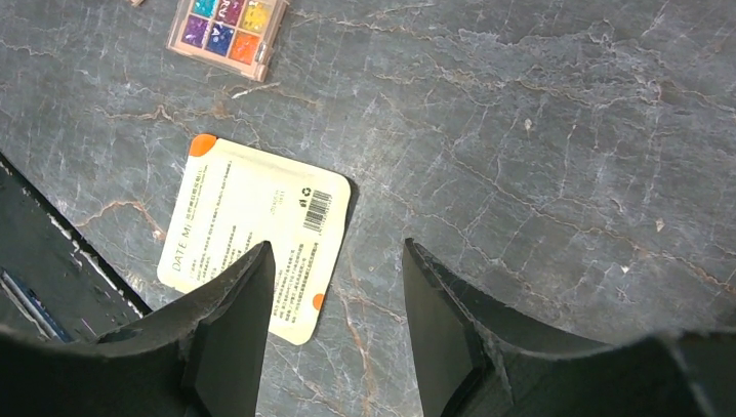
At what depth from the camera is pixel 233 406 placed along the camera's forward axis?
0.093 meters

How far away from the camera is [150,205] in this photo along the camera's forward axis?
0.288 m

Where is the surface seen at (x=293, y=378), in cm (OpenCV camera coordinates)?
(-4.3, 9.9, 25.6)

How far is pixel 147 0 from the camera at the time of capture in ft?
0.954

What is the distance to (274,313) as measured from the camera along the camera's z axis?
25.6 centimetres

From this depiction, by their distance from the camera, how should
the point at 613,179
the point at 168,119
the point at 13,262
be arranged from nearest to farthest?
1. the point at 613,179
2. the point at 168,119
3. the point at 13,262

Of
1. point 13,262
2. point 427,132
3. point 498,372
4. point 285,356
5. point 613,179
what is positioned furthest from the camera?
point 13,262

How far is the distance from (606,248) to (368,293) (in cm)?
11.8

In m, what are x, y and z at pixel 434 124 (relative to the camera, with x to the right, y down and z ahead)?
(0.034, -0.044, 0.234)

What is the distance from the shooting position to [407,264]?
141 mm

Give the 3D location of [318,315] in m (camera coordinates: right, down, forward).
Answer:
(-0.028, 0.060, 0.249)

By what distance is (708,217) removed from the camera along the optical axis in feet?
0.653

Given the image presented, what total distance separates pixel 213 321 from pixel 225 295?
14 mm

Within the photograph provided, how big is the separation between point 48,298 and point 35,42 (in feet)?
0.644

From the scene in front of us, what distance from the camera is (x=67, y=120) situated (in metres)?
0.312

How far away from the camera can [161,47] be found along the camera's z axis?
0.287 metres

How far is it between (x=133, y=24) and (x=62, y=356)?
32.0 centimetres

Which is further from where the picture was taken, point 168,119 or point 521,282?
point 168,119

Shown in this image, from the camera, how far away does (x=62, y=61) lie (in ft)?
1.031

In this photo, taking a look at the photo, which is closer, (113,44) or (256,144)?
(256,144)

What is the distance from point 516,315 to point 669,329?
0.518ft

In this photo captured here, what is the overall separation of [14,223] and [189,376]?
14.07 inches
